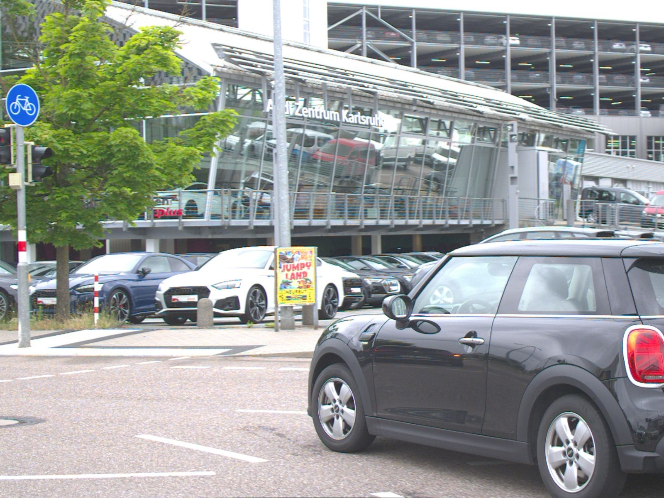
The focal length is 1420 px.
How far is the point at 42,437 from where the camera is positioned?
34.8ft

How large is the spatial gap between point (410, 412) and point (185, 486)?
148 centimetres

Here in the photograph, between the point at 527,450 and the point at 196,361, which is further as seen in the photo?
the point at 196,361

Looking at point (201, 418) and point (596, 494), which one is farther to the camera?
point (201, 418)

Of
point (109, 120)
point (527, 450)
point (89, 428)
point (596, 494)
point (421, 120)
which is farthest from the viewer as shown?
point (421, 120)

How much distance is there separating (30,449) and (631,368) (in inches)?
190

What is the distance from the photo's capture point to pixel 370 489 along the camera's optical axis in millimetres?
8258

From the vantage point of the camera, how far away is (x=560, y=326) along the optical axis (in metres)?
7.70

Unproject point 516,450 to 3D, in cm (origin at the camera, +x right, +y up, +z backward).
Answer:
(103, -112, -794)

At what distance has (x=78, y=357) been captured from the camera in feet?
61.9

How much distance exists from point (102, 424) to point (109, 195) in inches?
535

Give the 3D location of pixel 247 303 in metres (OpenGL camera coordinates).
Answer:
(-1.43, -0.91, -24.20)

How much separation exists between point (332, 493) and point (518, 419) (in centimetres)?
116

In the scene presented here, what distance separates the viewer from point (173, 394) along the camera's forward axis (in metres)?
13.7

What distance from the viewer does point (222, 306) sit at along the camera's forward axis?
22329 mm

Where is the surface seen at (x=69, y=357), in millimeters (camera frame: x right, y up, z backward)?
(-3520, -1444, -18998)

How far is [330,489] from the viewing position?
8.27 metres

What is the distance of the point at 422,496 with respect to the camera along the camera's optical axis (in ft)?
26.7

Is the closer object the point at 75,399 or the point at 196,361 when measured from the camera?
the point at 75,399

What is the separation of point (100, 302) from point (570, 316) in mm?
16795

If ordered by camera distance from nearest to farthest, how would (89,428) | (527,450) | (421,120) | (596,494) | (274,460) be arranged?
1. (596,494)
2. (527,450)
3. (274,460)
4. (89,428)
5. (421,120)

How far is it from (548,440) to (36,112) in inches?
543

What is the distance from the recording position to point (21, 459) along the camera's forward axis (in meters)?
9.54
